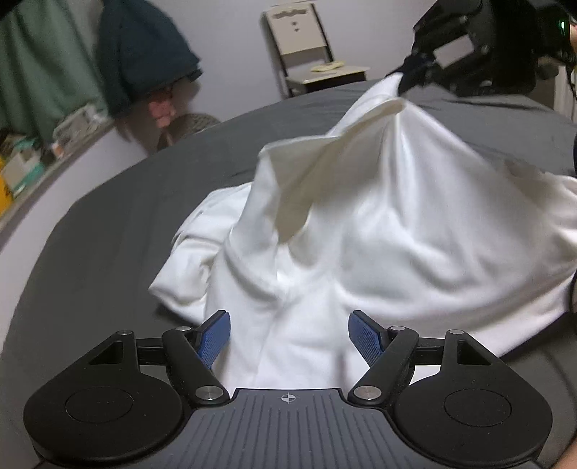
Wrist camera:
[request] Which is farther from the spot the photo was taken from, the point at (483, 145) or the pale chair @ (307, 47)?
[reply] pale chair @ (307, 47)
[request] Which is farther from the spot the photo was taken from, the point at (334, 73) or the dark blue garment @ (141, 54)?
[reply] point at (334, 73)
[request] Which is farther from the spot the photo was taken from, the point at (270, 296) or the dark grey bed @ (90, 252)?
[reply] dark grey bed @ (90, 252)
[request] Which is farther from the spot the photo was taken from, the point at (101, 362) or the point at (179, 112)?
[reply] point at (179, 112)
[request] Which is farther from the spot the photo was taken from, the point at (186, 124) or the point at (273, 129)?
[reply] point at (186, 124)
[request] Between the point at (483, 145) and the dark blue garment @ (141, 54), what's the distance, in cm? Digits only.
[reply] 156.6
